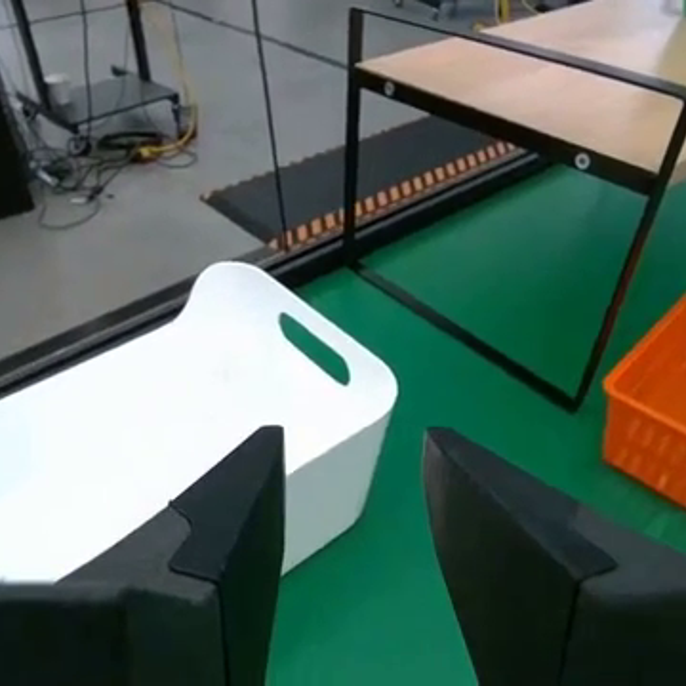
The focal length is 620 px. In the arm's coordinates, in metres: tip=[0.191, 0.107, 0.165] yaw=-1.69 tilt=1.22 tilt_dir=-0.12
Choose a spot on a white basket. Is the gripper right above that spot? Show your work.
White basket: at (122, 448)
Going straight down, the gripper lands: below the picture
Offset right in the picture: about -0.106 m
Offset up in the picture: about 0.150 m
Picture right, in the arm's axes = (cos(yaw), sin(yaw)) = (cos(-1.69), sin(-1.69)) = (-0.119, -0.993)
Picture up, in the arm's axes = (-sin(yaw), cos(yaw)) = (0.993, -0.119)
Move = offset right * picture right + offset up * picture up = -0.106 * (-0.119, -0.993) + 0.150 * (0.993, -0.119) = (0.162, 0.087) m
Goal = tip + move = (0.191, 0.107) + (0.162, 0.087) = (0.353, 0.194) m
Length of the move = sqrt(0.162^2 + 0.087^2) = 0.184 m
Lined up (within 0.02 m)? 0.184 >= 0.02, so no
